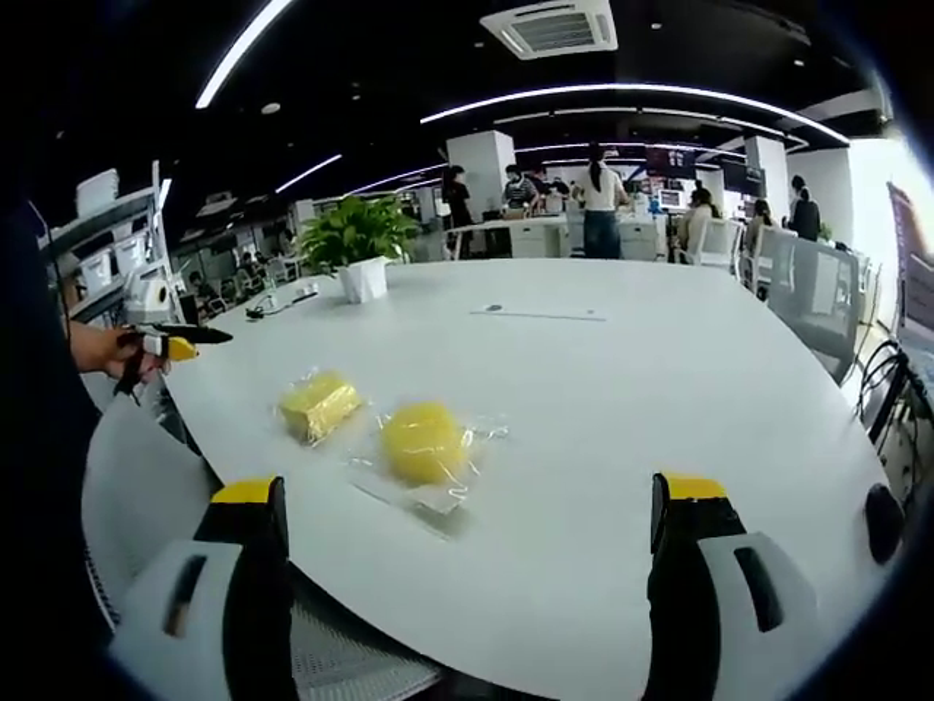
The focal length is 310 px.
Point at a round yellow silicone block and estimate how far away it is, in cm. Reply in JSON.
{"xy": [423, 434], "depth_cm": 27.1}
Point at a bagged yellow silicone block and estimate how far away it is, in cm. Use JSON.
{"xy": [313, 409], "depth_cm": 33.8}
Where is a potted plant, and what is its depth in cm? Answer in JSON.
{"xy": [352, 240], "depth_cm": 78.1}
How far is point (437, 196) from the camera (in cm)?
531.3
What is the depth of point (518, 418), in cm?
33.6
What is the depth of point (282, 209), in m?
5.204
